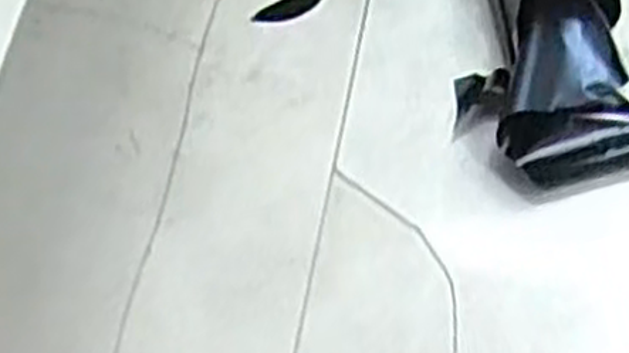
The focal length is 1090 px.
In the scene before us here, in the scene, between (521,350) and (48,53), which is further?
(48,53)

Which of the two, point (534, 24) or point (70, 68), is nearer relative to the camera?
point (534, 24)

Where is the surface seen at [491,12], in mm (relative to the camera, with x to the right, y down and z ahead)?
(131, -122, 794)

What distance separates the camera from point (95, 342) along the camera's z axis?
0.75 metres

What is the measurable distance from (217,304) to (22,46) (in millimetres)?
258

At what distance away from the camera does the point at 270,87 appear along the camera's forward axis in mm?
817

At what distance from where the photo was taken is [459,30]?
801 millimetres

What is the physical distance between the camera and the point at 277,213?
77.6 cm

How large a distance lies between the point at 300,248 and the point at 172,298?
92 millimetres

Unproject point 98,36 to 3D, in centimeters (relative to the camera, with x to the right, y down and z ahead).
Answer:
(-16.1, -10.6, 85.4)

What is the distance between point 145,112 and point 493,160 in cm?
25.8

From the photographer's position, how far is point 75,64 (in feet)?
2.77

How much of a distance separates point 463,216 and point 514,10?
0.511 feet

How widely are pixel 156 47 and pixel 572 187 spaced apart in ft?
1.09

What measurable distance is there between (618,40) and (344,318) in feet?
0.96

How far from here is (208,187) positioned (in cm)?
79.2

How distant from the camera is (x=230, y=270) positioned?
763mm

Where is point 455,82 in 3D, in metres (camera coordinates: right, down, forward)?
(0.102, -0.068, 0.786)

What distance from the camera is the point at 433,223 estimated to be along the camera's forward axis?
756mm

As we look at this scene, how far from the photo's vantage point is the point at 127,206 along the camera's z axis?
2.596ft
